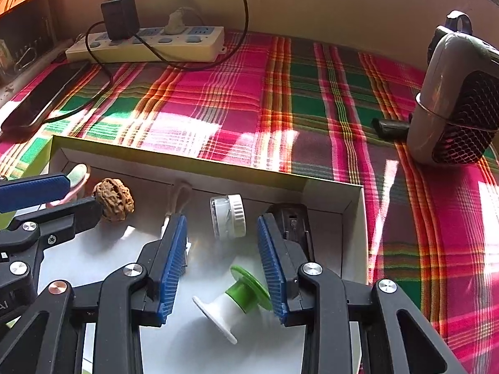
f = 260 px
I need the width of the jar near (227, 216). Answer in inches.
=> 0.7
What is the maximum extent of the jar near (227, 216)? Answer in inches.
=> 1.1
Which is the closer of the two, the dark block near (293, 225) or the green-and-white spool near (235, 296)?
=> green-and-white spool
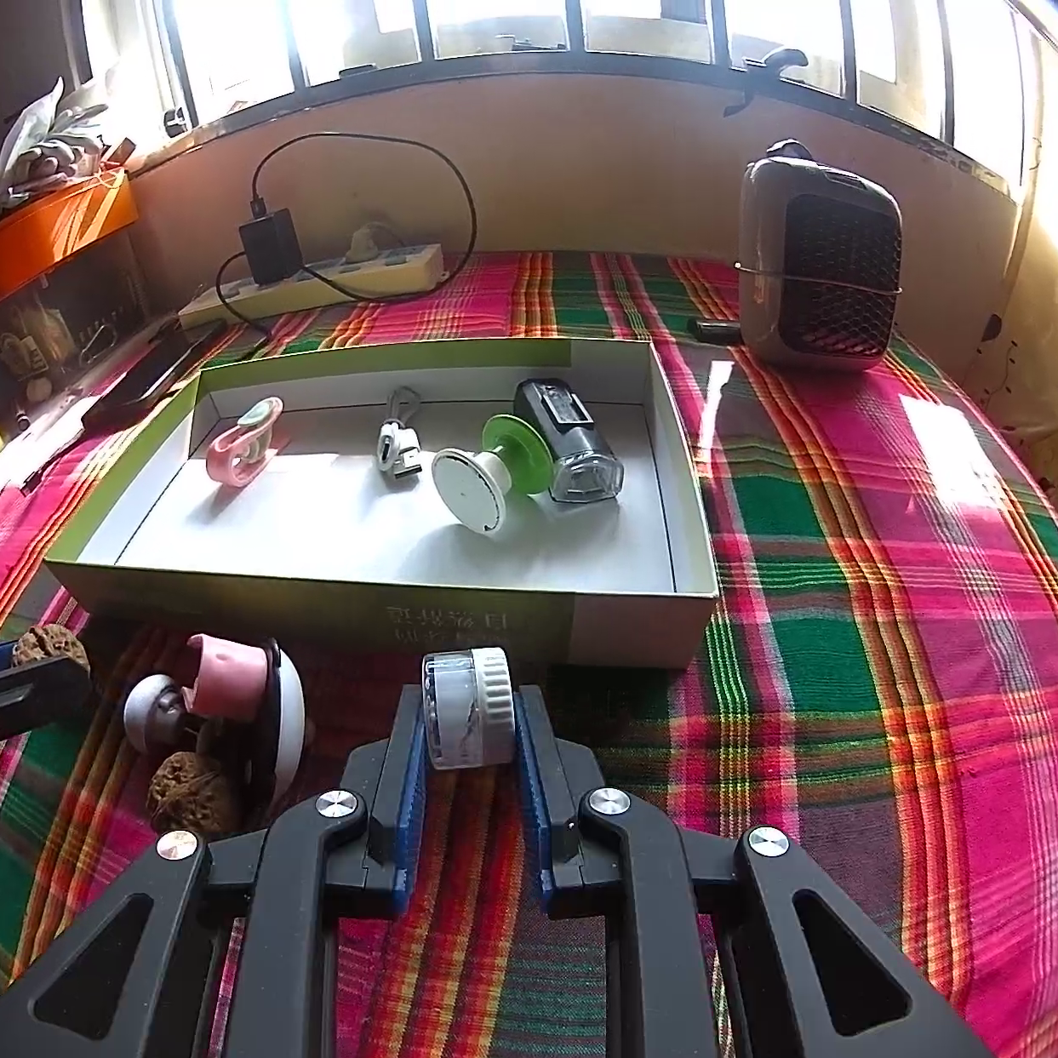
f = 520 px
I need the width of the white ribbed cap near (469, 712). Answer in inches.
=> 0.8
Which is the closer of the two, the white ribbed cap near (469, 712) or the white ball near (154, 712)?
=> white ribbed cap
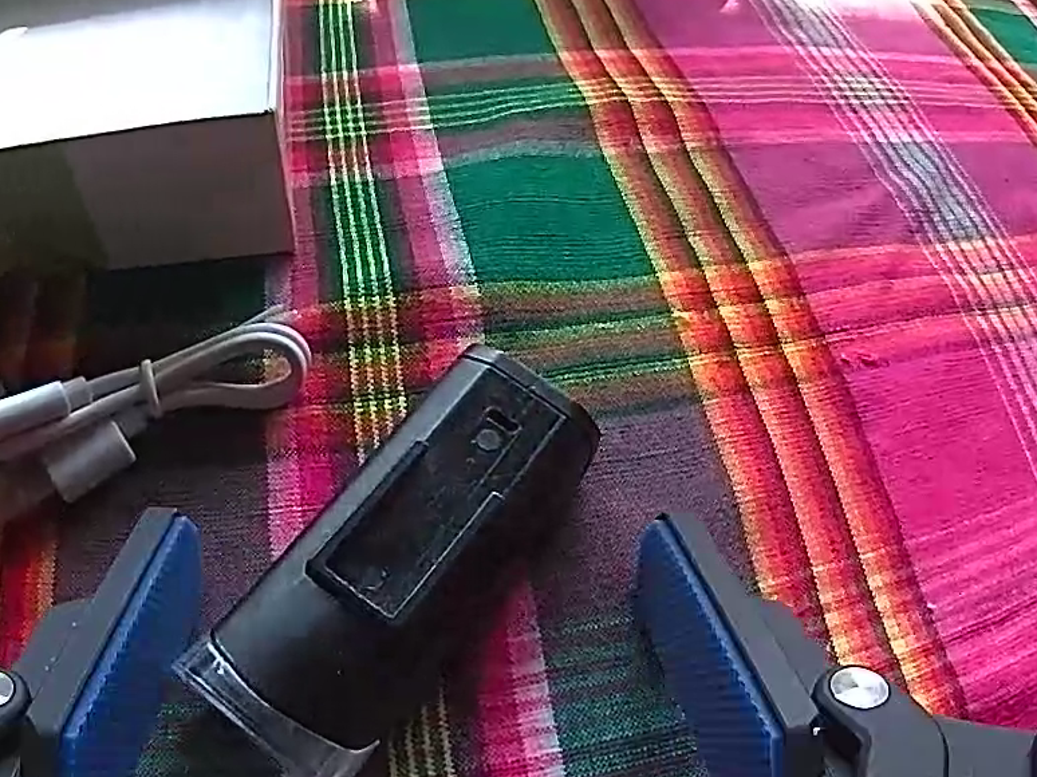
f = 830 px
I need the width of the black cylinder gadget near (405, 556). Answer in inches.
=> 1.0
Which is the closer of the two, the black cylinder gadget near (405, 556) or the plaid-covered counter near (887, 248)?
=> black cylinder gadget
